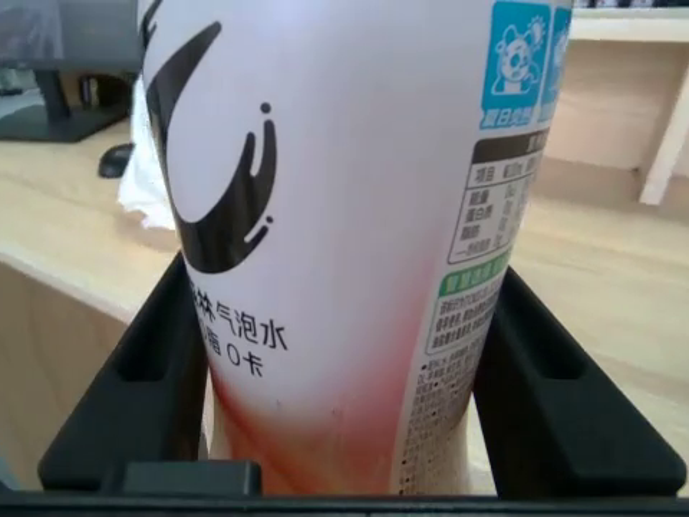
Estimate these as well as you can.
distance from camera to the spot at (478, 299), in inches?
3.2 in.
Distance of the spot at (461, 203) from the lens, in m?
0.066 m.
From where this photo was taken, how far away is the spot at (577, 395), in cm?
7.9 cm.
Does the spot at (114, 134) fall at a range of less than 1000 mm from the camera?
Yes.
